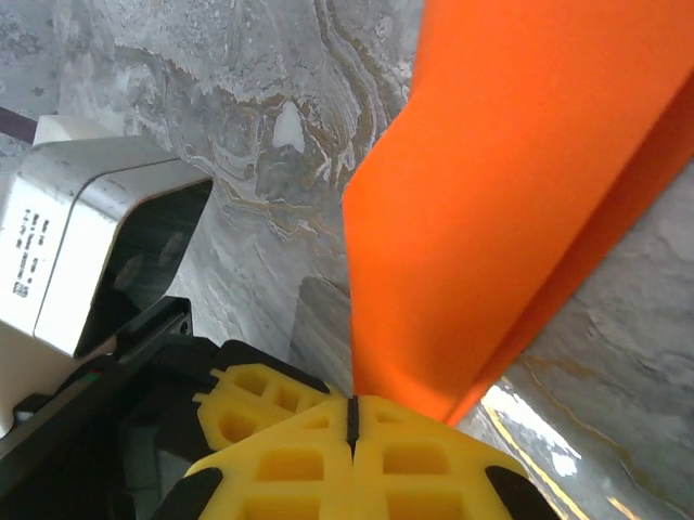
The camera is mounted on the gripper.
Q1. How far off is the point at x=555, y=161 from whoever took this picture?
A1. 3.1 inches

Q2. I need the actual distance from the point at x=555, y=161 to the point at x=80, y=400, not the on-screen one.
A2. 4.8 inches

Q3. From this vantage point, how far off is the point at x=80, y=400?
A3. 4.2 inches

Q4. Which is farther away in this picture, the point at x=654, y=94 or the point at x=260, y=88?
A4. The point at x=260, y=88

Q5. What distance is the point at x=617, y=356 from the camera at?
A5. 3.2 inches

